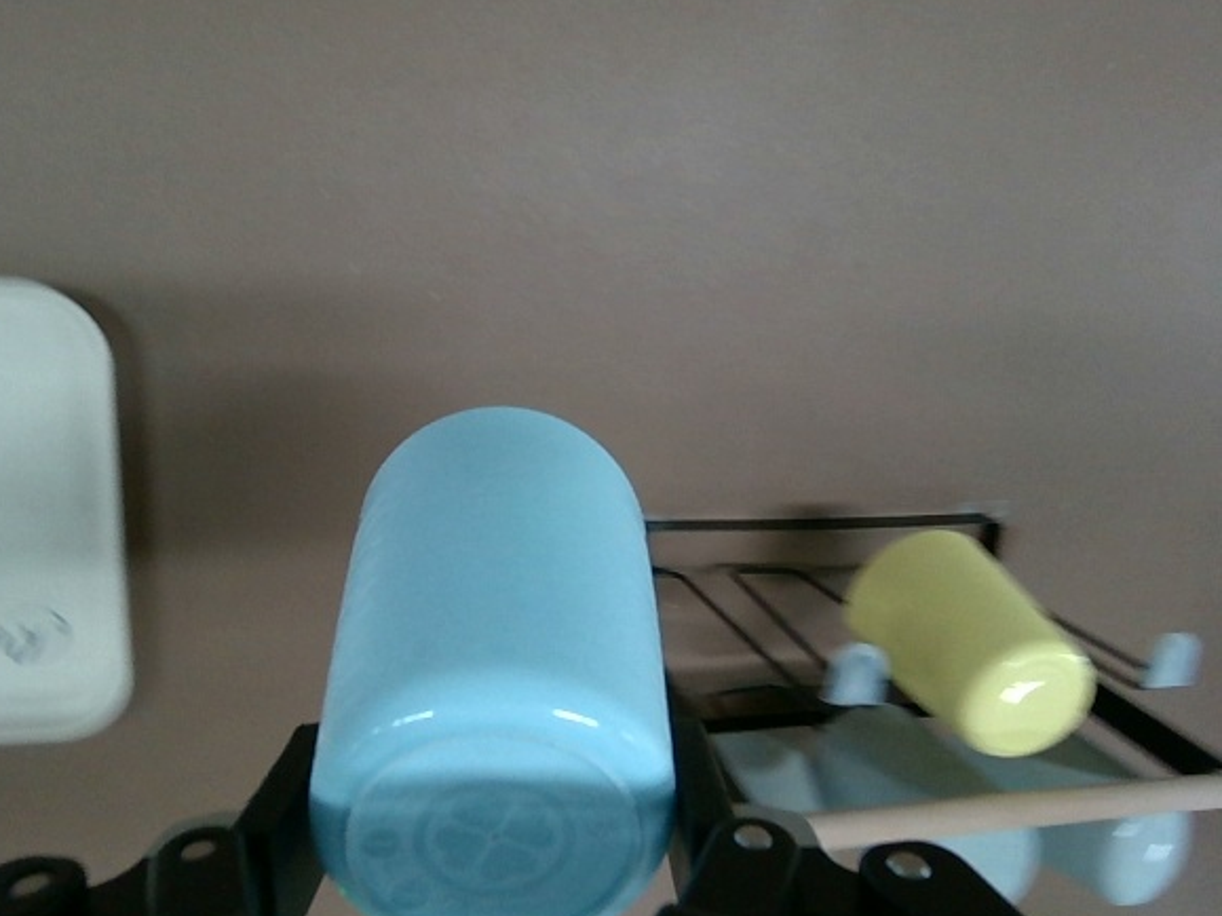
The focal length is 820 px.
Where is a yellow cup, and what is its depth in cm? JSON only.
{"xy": [980, 659], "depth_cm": 32.9}
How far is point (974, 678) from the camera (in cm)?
32.7
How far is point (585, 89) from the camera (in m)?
0.39
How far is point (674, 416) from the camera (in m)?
0.44
